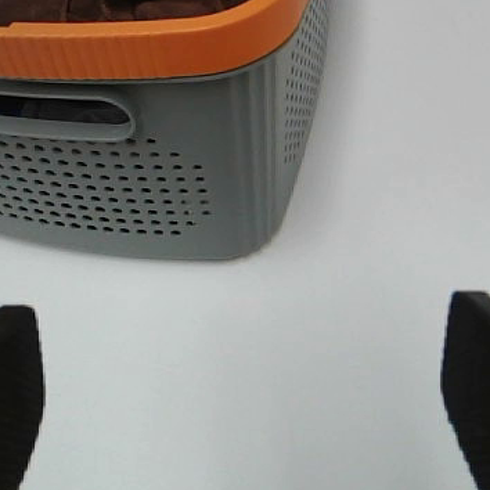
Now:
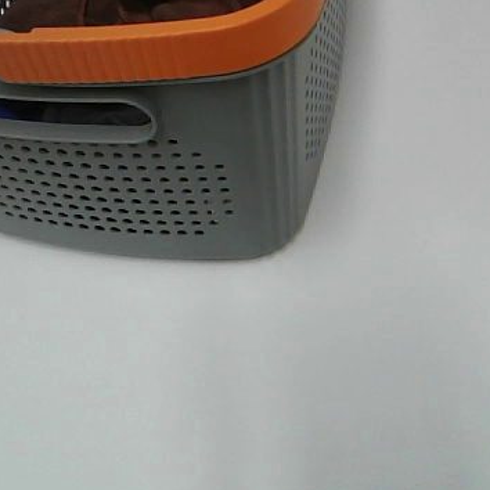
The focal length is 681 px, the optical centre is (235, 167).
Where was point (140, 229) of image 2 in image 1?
[116, 227]
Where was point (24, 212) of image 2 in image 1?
out of view
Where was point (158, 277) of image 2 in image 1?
[134, 276]
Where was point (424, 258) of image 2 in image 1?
[399, 263]
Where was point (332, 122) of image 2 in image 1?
[313, 126]
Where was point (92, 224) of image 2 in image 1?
[68, 222]
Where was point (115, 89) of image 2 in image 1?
[94, 86]
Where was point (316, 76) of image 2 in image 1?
[296, 80]
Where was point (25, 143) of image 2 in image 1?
[2, 138]
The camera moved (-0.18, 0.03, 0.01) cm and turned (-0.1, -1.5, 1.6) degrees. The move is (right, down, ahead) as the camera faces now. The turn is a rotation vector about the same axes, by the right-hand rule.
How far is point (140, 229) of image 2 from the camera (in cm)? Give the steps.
In image 1: (116, 227)
Lens distortion: small
Without the rotation = (116, 227) rotated by (0.1, 1.5, -1.6) degrees = (136, 229)
Parallax in x = 136 - 140 = -4 px, too small to triangulate
Estimated depth ≈ 40.4 cm
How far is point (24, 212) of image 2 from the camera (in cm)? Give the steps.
In image 1: out of view, so can't triangulate
Estimated depth ≈ 41.9 cm
